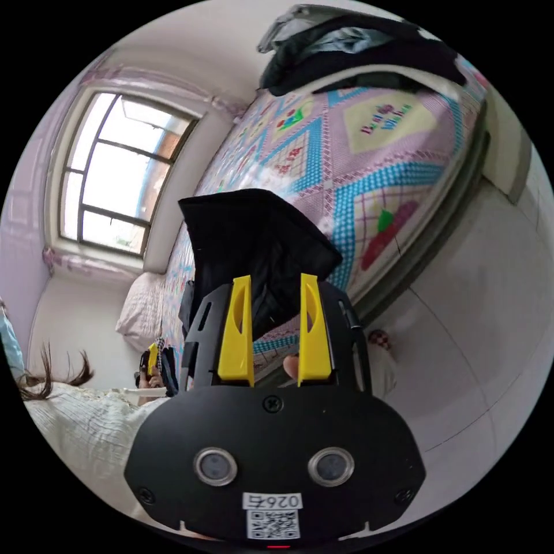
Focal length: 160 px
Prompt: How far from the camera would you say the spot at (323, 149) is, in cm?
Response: Approx. 24.7 centimeters

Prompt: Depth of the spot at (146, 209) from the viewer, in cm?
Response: Approx. 152.4 centimeters

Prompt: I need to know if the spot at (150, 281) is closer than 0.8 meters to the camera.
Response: No

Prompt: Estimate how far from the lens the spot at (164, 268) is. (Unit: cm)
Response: Approx. 195.7 centimeters

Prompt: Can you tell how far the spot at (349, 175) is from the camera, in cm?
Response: Approx. 21.0 centimeters

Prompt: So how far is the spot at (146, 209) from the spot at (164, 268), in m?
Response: Approx. 0.838 meters

